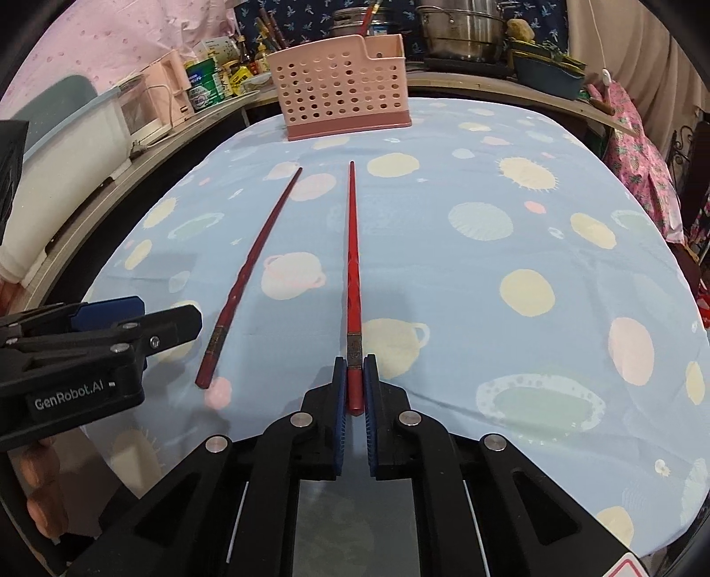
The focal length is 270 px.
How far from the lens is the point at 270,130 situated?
424 millimetres

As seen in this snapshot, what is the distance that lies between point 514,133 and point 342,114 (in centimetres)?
24.5

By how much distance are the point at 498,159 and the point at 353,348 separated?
0.828 feet

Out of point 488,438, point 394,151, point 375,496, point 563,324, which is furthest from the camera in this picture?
point 394,151

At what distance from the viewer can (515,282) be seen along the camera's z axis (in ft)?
0.471

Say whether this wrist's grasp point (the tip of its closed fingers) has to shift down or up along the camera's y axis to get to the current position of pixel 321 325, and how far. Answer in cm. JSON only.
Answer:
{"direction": "up", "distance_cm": 2.2}

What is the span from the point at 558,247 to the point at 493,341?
0.097m

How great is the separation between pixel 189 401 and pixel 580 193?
1.186ft

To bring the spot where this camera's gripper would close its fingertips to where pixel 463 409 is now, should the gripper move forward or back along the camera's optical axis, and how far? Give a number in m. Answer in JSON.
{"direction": "back", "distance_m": 0.021}

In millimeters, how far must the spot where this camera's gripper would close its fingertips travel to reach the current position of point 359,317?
30

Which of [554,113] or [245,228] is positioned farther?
[554,113]

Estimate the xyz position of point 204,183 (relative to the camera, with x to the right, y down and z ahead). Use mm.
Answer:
(-216, -163, 322)

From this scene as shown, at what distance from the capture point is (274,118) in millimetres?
507

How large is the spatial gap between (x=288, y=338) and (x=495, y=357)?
10.8 centimetres

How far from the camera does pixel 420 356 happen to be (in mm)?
129

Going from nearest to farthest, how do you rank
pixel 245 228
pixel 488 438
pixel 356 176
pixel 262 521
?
pixel 262 521, pixel 488 438, pixel 245 228, pixel 356 176

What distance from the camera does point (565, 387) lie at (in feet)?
0.331

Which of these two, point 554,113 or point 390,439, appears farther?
point 554,113

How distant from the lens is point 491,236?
170 mm

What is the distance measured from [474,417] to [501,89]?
0.686 metres

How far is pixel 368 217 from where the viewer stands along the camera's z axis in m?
0.201

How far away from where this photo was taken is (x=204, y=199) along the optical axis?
0.285 meters

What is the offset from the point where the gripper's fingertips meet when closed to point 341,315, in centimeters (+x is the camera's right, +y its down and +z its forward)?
(-1.0, -2.7, 2.1)

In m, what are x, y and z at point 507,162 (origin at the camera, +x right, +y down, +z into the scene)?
(0.158, -0.142, 0.231)

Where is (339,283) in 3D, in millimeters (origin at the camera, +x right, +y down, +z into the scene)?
(-10, -9, 165)

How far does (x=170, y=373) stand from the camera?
0.142 meters
